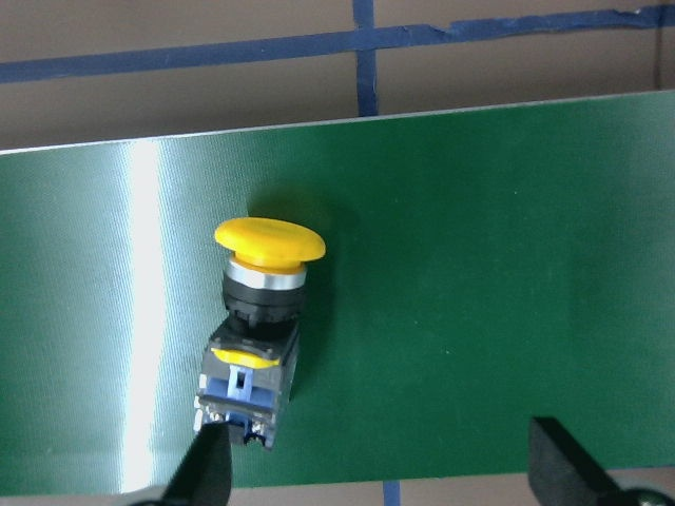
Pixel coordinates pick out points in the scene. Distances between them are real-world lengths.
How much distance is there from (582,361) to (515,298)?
37 mm

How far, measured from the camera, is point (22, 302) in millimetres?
198

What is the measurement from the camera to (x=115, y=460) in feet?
0.687

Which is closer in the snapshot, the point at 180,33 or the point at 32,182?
the point at 32,182

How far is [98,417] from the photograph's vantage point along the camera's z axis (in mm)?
207

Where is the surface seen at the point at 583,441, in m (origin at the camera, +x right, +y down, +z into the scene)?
(0.099, 0.075, 0.197)

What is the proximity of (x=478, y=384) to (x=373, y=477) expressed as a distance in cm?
5.9

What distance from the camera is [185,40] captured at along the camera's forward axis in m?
0.240

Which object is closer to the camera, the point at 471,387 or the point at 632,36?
the point at 471,387

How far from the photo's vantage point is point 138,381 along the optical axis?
203mm

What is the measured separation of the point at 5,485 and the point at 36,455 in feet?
0.069

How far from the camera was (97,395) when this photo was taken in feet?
0.673

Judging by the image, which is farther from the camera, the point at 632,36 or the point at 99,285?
the point at 632,36

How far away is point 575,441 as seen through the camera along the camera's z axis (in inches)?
5.04

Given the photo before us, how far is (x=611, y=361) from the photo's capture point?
0.192 m

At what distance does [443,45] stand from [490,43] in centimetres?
2.3

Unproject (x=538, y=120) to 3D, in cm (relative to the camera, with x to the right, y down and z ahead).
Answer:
(7.2, -4.8, 17.6)
